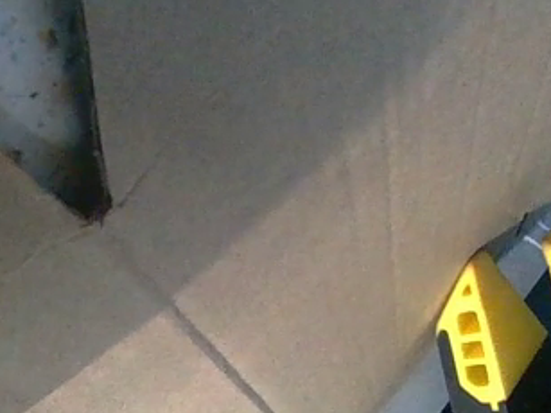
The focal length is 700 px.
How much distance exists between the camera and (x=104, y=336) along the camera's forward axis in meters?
0.12

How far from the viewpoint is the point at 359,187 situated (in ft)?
0.56

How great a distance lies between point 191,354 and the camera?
14.8 cm

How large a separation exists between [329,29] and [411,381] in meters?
0.30

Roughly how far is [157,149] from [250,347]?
0.282 feet

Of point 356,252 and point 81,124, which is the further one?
point 356,252

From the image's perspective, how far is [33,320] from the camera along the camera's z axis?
0.10 meters

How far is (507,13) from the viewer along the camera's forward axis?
183 millimetres

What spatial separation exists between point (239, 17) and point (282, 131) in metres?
0.03

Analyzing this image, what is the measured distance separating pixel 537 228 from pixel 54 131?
0.38 m

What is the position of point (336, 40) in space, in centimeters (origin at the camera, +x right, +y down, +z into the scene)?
(1.0, -2.8, 12.4)

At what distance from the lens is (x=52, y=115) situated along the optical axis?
82 millimetres

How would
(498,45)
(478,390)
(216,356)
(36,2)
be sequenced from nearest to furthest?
(36,2) → (216,356) → (498,45) → (478,390)

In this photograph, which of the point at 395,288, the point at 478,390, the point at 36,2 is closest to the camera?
the point at 36,2

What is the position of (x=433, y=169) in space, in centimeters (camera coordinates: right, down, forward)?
(4.4, -1.0, 20.8)

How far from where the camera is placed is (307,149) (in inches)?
5.43

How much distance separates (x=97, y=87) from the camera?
0.08 meters

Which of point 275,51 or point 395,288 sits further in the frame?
point 395,288

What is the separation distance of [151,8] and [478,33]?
11.2 cm

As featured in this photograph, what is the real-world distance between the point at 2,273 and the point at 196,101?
0.120 feet

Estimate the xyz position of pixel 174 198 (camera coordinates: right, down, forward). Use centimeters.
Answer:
(-1.6, -0.1, 11.0)

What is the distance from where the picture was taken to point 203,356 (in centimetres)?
15.3

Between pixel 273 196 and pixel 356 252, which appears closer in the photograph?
pixel 273 196
